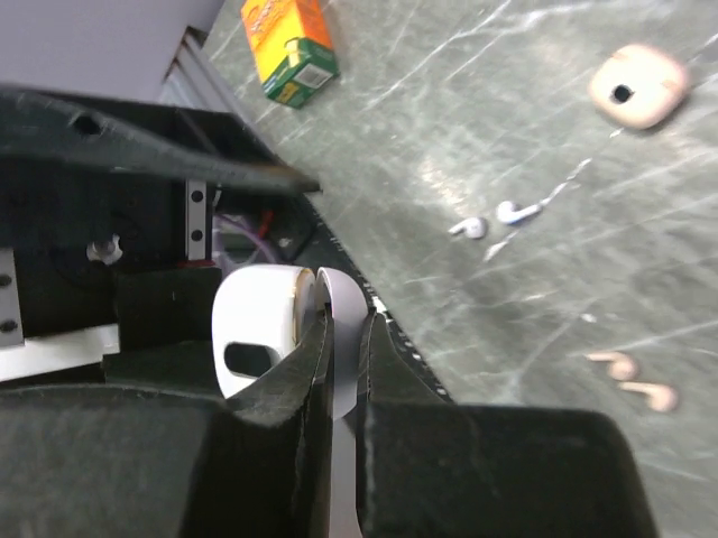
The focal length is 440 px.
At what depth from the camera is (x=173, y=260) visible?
0.227m

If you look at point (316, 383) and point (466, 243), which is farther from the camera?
point (466, 243)

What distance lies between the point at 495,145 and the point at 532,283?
11.7cm

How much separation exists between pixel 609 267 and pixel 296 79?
340mm

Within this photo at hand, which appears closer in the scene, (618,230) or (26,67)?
(618,230)

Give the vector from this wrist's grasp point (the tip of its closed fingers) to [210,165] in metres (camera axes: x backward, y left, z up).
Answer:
(-0.004, 0.049, 0.054)

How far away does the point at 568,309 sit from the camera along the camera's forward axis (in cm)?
32.9

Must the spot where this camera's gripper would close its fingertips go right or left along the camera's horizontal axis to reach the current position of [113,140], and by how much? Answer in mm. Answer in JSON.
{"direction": "left", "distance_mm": 84}

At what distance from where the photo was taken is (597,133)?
0.316 meters

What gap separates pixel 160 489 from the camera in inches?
1.17

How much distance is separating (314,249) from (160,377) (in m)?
0.310

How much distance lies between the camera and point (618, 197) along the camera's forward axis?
12.14 inches

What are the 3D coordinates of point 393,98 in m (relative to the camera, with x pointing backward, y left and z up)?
(-0.423, -0.025, 0.162)

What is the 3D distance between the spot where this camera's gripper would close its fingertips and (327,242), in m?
0.332

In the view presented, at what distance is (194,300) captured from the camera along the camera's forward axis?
0.224 metres

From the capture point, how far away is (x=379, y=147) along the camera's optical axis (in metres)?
0.433

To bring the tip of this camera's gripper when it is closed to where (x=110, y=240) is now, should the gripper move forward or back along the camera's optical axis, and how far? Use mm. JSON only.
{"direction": "forward", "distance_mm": 53}

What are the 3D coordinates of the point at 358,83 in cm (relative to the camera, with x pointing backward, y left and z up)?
(-44.8, 0.9, 18.7)

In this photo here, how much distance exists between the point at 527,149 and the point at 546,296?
116mm

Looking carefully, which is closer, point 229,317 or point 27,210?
point 229,317

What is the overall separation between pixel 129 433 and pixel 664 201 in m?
0.342

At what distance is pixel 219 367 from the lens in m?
0.151

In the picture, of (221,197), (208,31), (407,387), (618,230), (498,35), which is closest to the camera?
(407,387)

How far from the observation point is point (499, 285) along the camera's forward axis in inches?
14.22

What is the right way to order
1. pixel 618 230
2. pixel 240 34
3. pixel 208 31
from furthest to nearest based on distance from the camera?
pixel 208 31
pixel 240 34
pixel 618 230

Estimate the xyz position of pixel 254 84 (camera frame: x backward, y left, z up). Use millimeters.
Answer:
(-549, 141, 228)

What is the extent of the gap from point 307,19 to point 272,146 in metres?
0.146
